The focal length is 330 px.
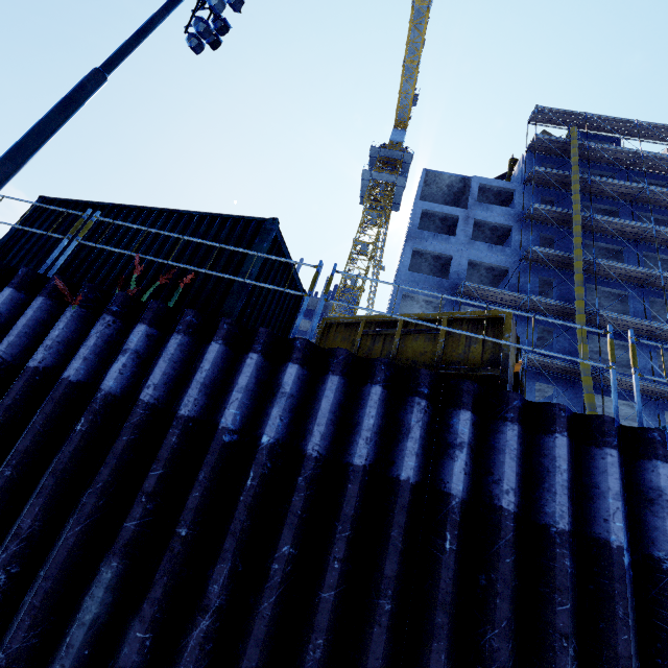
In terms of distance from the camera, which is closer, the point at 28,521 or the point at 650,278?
the point at 28,521

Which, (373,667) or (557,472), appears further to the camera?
(557,472)

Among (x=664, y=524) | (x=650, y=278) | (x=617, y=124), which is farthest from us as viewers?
(x=617, y=124)

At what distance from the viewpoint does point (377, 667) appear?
2.77 meters

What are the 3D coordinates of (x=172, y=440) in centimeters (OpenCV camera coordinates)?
(-172, 114, 357)

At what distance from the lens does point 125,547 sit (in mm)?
3166

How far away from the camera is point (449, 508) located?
327 centimetres

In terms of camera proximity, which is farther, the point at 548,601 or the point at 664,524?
the point at 664,524

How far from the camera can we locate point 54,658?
2.88 meters

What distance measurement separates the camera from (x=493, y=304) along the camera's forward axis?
22156mm

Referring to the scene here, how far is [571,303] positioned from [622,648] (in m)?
24.3

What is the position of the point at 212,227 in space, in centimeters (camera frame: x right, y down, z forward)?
(-235, -207, 645)

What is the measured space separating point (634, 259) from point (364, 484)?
30.2m

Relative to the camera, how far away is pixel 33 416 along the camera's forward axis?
3.84m

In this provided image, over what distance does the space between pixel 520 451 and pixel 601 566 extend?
3.72 ft

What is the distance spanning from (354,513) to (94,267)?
6.46 meters

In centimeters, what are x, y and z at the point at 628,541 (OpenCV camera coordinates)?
(286, 201, 324)

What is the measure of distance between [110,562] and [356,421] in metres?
2.67

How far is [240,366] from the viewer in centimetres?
399

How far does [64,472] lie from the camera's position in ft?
11.4

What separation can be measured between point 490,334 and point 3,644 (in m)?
6.39

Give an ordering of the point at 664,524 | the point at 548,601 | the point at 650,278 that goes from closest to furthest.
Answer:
1. the point at 548,601
2. the point at 664,524
3. the point at 650,278

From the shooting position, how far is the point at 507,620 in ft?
9.49
